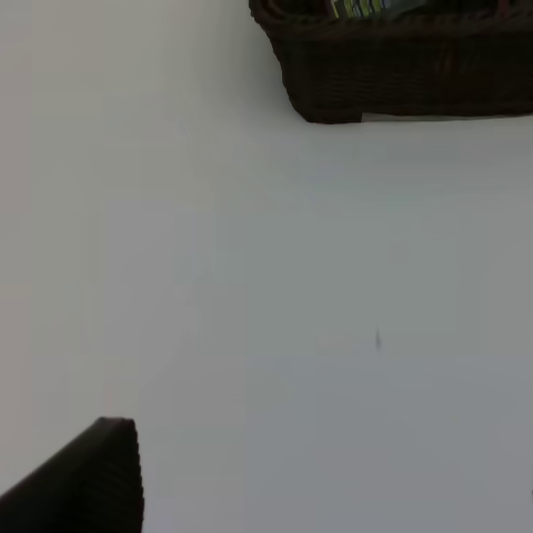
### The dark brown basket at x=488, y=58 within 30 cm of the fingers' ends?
No

